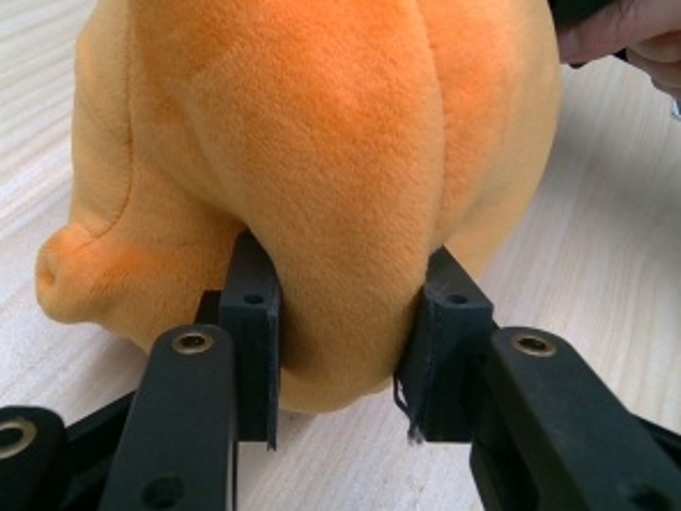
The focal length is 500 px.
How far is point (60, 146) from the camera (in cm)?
18.9
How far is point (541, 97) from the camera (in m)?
0.099
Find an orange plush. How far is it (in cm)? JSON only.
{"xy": [343, 196], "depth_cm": 7.6}
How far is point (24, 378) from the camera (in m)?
0.137
